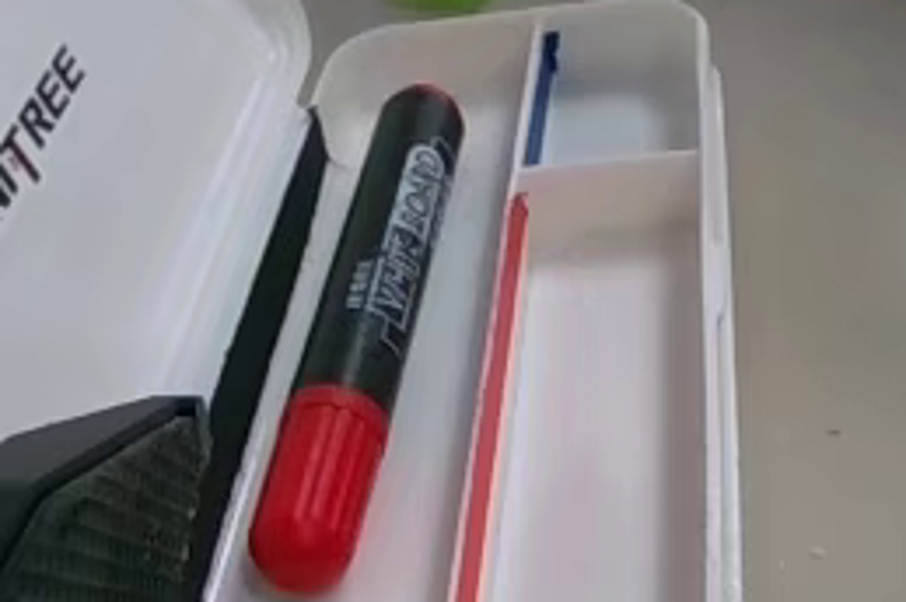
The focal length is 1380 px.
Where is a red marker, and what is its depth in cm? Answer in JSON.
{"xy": [351, 341], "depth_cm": 21.2}
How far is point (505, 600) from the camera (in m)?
0.194
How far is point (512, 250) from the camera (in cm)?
23.3
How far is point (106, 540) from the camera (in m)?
0.083
